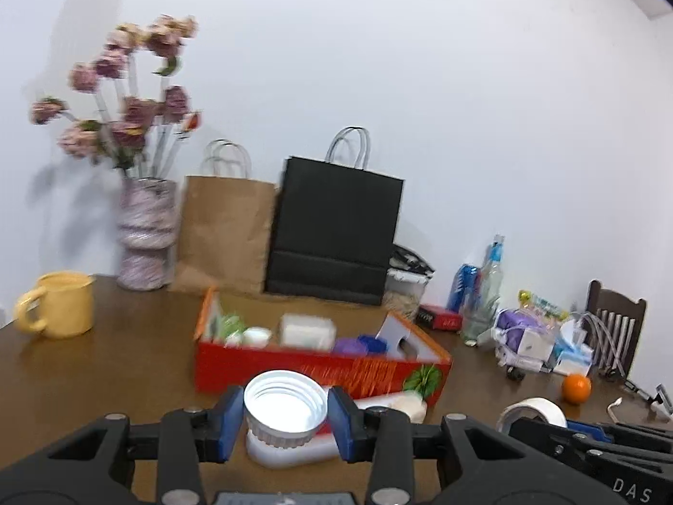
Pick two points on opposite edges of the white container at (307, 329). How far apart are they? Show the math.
Actual span ~ 9.1 cm
Edge pixels: (279, 329), (335, 335)
Apparent span = sqrt((335 - 279)**2 + (335 - 329)**2) = 56 px
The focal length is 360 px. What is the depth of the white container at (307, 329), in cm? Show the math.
Depth = focal length * actual span / apparent span = 360 * 9.1 / 56 = 58.5 cm
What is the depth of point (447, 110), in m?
0.75
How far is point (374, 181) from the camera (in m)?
0.70
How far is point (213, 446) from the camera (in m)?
0.10
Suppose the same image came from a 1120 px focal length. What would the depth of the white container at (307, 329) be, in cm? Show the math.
Depth = focal length * actual span / apparent span = 1120 * 9.1 / 56 = 182.0 cm
